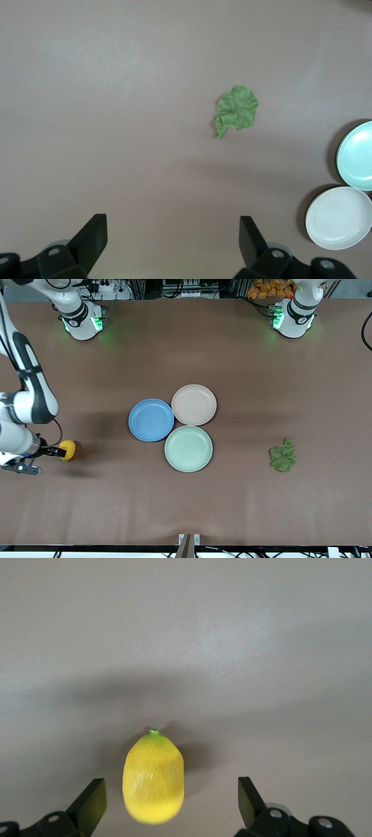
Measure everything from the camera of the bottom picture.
what's the real distance the spot at pixel (x=343, y=824) to the spot at pixel (x=138, y=794)
(in millimetres) 153
How far from the camera would you say the lemon at (x=153, y=778) is (millimetres)? 196
quick check: the spot at pixel (x=343, y=824) or the spot at pixel (x=138, y=794) closer to cam? spot at pixel (x=343, y=824)
How far off is the spot at pixel (x=194, y=669) from whoever took this picture (millimetres)? 244
